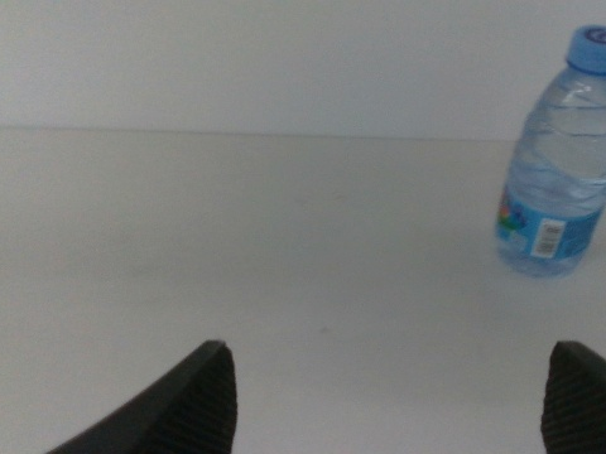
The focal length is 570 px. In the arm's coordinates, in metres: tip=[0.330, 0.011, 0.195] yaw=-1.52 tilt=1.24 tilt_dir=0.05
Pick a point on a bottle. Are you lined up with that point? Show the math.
Bottle: at (567, 157)
Where the gripper would land if lowered straight down: below the picture
Error right in the picture ≈ 0.113 m
Error up in the picture ≈ 0.217 m
Picture right, in the arm's axes = (cos(yaw), sin(yaw)) = (cos(-1.52), sin(-1.52)) = (0.051, -0.999)
Picture up, in the arm's axes = (-sin(yaw), cos(yaw)) = (0.999, 0.051)
Move = error right × picture right + error up × picture up = 0.113 × (0.051, -0.999) + 0.217 × (0.999, 0.051) = (0.223, -0.102) m
Target = tip + move = (0.330, 0.011) + (0.223, -0.102) = (0.553, -0.091) m
Length of the move = √(0.223² + (-0.102)²) = 0.245 m
Lined up (within 0.02 m)? 0.245 ≥ 0.02, so no
